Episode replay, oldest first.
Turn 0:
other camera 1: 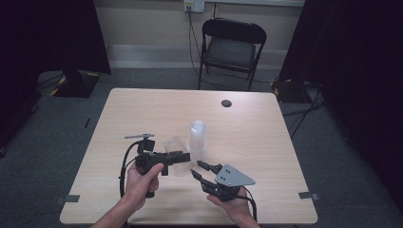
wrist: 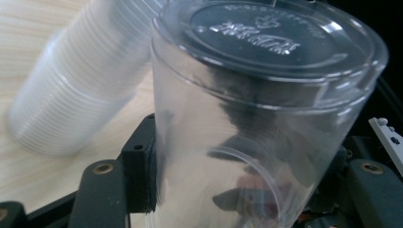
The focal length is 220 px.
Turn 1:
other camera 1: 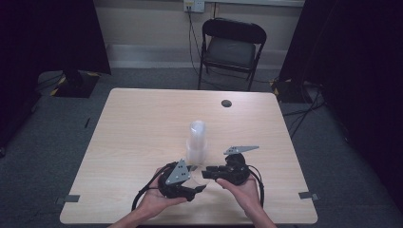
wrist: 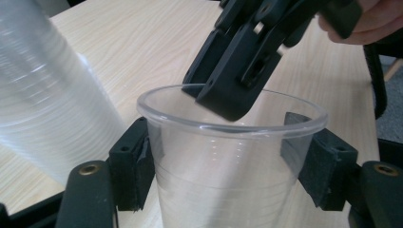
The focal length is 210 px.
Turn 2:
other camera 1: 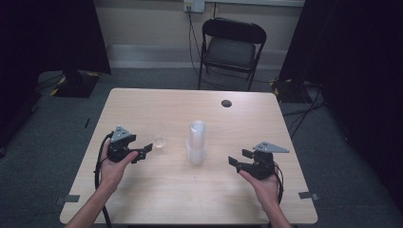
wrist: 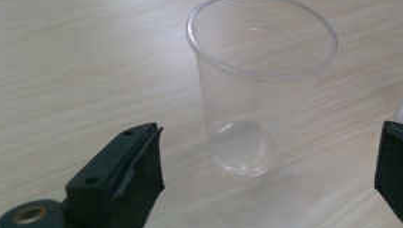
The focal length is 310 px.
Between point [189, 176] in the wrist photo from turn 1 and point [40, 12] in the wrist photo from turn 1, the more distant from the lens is point [40, 12] in the wrist photo from turn 1.
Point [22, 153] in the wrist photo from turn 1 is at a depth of 13.2 cm.
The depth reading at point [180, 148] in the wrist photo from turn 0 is 6.7 cm.
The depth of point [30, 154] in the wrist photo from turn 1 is 13.1 cm.
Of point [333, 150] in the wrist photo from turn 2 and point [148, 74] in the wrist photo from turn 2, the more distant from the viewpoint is point [148, 74] in the wrist photo from turn 2.
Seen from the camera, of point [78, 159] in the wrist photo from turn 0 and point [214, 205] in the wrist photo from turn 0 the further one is point [78, 159] in the wrist photo from turn 0.
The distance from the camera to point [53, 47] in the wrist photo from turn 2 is 28.0 cm.
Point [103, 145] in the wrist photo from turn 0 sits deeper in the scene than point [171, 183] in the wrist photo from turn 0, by 17.0 cm.
